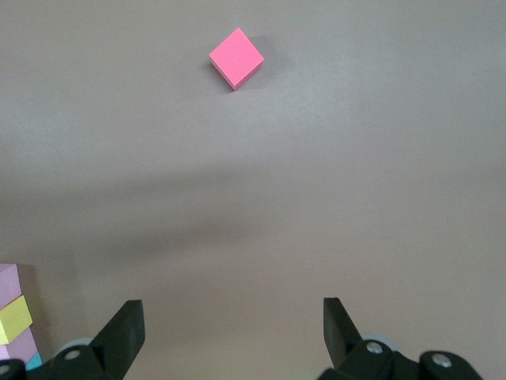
[INFO] the red cube seen at x=236, y=58 separation from fingertips: 384 mm.
